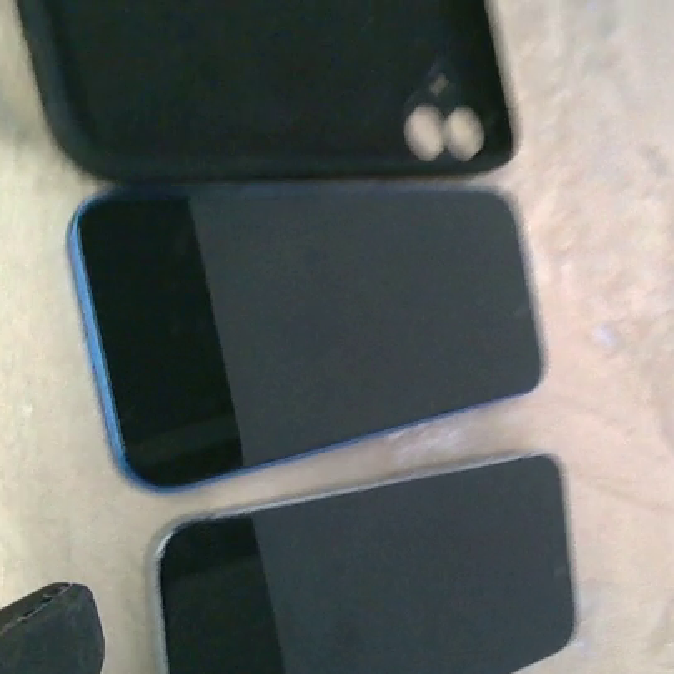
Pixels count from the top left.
left or right to line up w/ the black phone case at 160,90?
left
Depth to the black phone case at 160,90, please. Measure in meters. Roughly is fine. Just the number.
0.16
According to the camera on the gripper, do we move up or down to point at the black phone case at 160,90?
up
